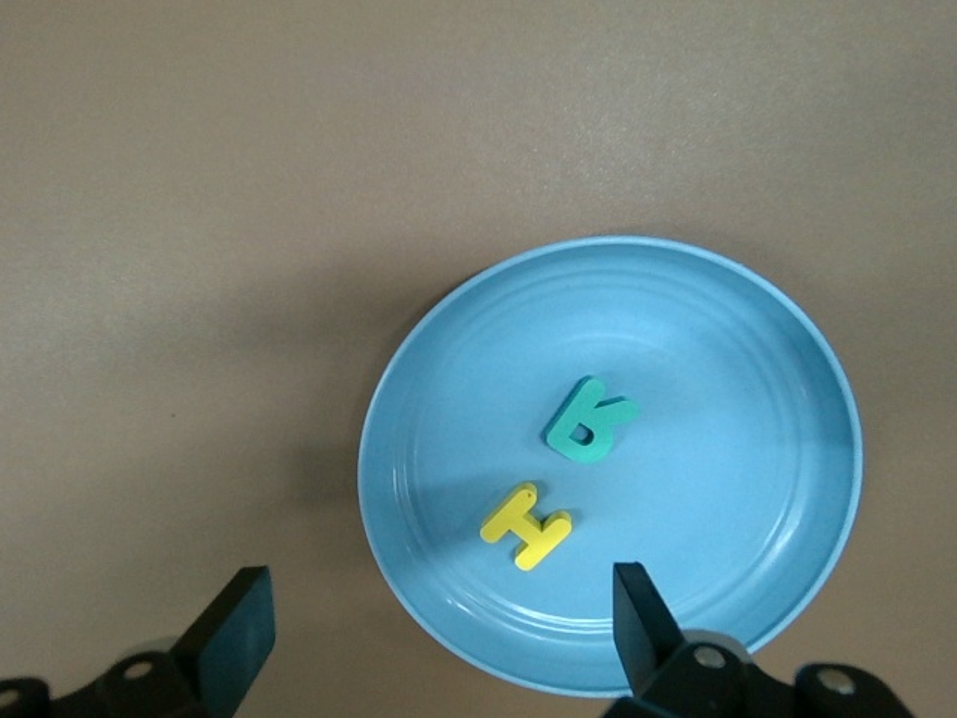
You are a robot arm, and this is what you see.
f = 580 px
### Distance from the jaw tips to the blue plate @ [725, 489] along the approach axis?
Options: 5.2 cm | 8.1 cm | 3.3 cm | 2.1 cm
8.1 cm

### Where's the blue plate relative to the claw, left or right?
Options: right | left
right

